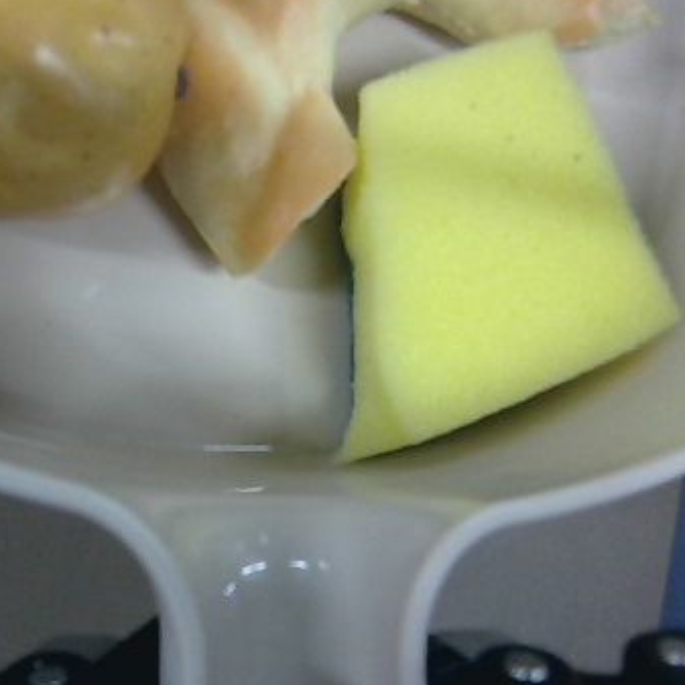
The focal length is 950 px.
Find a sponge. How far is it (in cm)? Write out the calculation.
Location: (505, 265)
Edges: (380, 80), (515, 401)
Size in the image = √((515 - 380)² + (401 - 80)²) = 348 px
Real size ≈ 6.6 cm
Depth = focal length · real size / size in the image = 950 · 6.6 / 348 = 18.0 cm
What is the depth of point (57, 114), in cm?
14.8
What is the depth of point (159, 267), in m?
0.188
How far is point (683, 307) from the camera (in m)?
0.185
